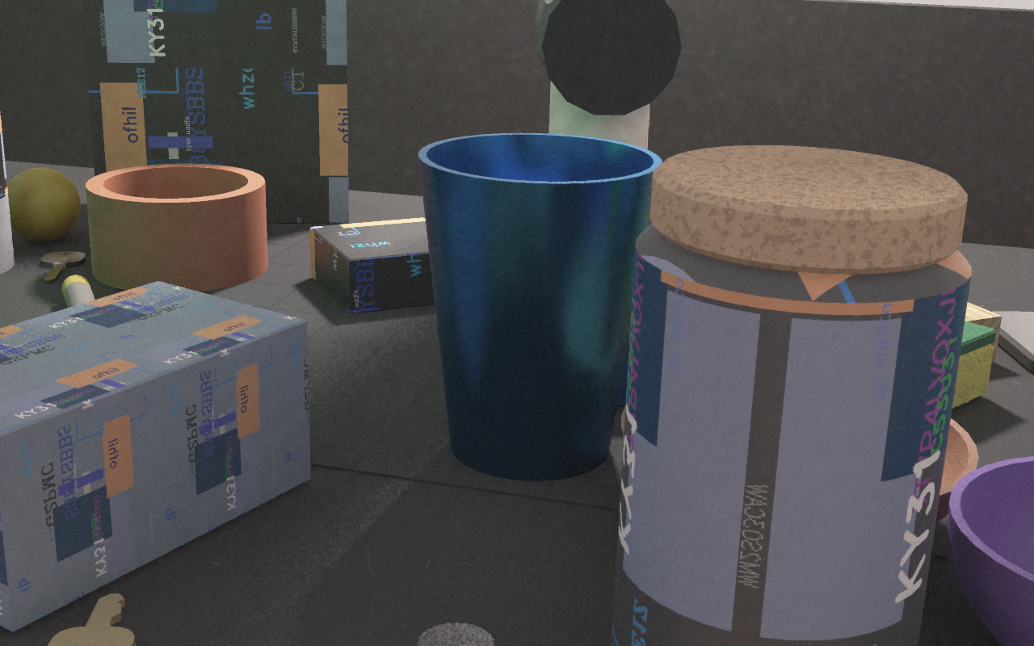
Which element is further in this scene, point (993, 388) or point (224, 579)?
point (993, 388)

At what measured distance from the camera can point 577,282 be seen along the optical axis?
462mm

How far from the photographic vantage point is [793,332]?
0.985 ft

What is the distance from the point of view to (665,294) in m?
0.318

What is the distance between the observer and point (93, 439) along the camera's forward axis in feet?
1.303

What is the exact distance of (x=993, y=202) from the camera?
1.075 meters

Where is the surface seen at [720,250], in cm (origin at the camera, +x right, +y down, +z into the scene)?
(4.6, -1.7, 30.6)

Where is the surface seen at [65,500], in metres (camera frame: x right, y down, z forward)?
(-0.133, 0.052, 0.393)

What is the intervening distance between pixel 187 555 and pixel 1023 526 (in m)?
0.267

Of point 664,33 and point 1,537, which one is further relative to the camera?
point 664,33

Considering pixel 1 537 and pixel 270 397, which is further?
pixel 270 397

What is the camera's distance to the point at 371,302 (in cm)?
67.2

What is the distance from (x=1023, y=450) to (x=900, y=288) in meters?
0.268

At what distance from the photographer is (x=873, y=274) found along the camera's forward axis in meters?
0.302

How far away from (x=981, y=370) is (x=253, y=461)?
315mm

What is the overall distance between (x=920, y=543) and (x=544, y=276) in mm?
171

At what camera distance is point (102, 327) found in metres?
0.454
